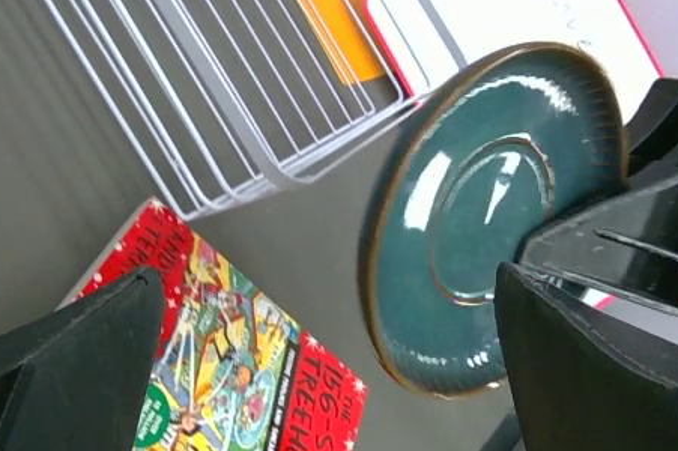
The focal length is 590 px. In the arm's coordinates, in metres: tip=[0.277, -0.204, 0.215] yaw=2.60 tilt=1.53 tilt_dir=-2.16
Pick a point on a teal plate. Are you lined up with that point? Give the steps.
Teal plate: at (516, 142)
Spot straight below the gripper: (37, 433)
Offset right in the picture ≈ 0.078 m
Offset up in the picture ≈ 0.078 m
Picture right, in the arm's axes = (cos(yaw), sin(yaw)) = (cos(2.60), sin(2.60)) = (-0.857, 0.516)
Picture up, in the arm's axes = (-sin(yaw), cos(yaw)) = (-0.516, -0.857)
Move = offset right * picture right + offset up * picture up = 0.078 * (-0.857, 0.516) + 0.078 * (-0.516, -0.857) = (-0.107, -0.027) m
Target = tip + move = (0.277, -0.204) + (-0.107, -0.027) = (0.170, -0.231) m
Length of the move = sqrt((-0.107)^2 + (-0.027)^2) = 0.110 m
Lined up (within 0.02 m)? 0.110 >= 0.02, so no
